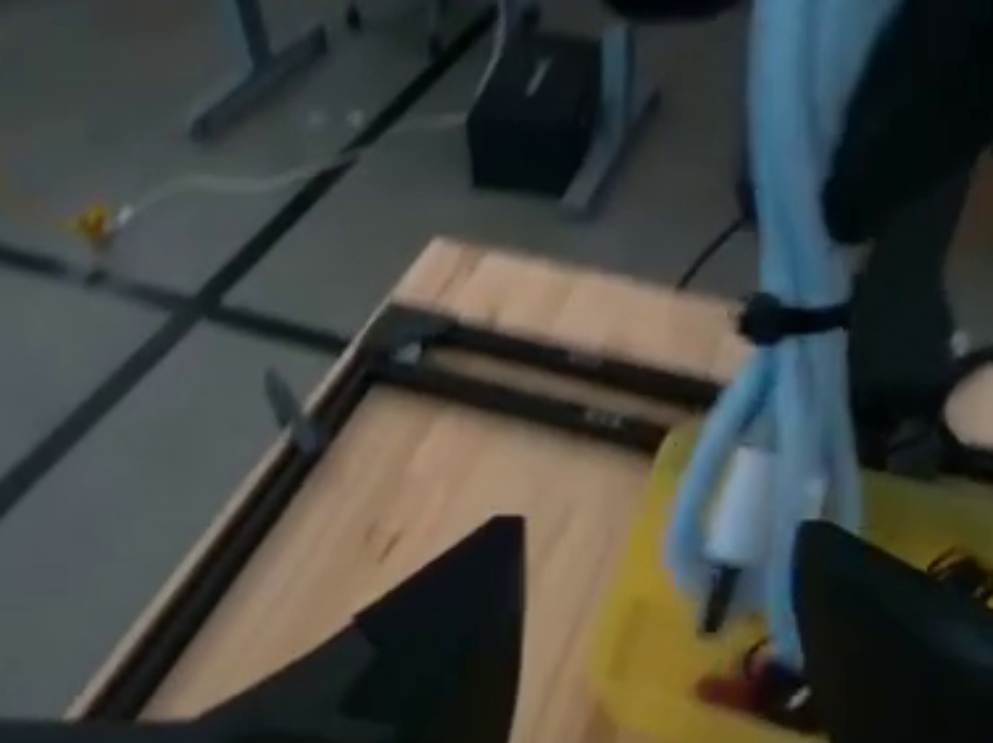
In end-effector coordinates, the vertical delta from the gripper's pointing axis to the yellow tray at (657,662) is 0.262 m down.
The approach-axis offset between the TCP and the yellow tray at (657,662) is 0.343 m.
